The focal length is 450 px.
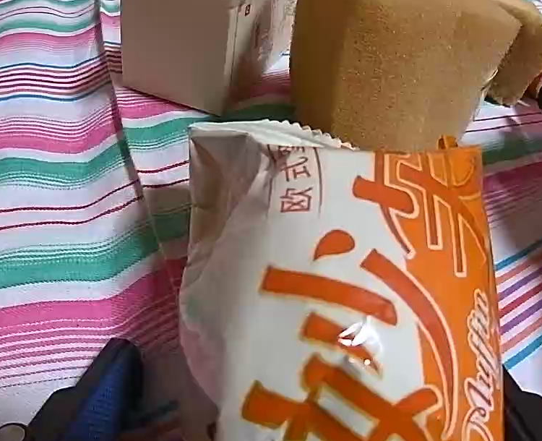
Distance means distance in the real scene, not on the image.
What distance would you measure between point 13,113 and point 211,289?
0.14 metres

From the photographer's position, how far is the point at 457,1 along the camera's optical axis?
10.6 centimetres

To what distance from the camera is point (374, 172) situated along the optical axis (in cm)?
7.6

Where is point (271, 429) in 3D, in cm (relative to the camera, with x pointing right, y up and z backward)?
(0.0, -3.1, -6.2)

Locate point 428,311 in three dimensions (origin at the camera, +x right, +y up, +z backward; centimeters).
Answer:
(2.5, -1.5, -6.7)

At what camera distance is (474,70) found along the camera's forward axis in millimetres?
114

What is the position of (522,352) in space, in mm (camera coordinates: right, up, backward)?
(77, -41, -116)

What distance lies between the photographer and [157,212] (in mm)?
135

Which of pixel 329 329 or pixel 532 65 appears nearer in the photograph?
pixel 329 329

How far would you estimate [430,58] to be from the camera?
0.11 metres

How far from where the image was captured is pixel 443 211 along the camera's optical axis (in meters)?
0.08

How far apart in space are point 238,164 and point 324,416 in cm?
4.9

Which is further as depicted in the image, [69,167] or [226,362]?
[69,167]

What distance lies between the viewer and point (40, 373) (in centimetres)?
9.9

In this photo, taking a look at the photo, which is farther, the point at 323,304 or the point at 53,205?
the point at 53,205

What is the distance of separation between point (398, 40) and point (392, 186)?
0.05m

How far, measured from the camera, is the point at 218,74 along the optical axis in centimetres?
15.6

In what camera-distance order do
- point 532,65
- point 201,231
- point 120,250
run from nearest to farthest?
point 201,231, point 120,250, point 532,65

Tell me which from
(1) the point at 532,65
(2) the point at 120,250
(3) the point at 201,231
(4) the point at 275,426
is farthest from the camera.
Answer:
(1) the point at 532,65

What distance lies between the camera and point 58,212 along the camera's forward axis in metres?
0.13

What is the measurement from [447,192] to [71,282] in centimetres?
10.2

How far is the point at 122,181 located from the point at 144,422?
8.1 centimetres

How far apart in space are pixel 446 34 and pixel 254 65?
91mm
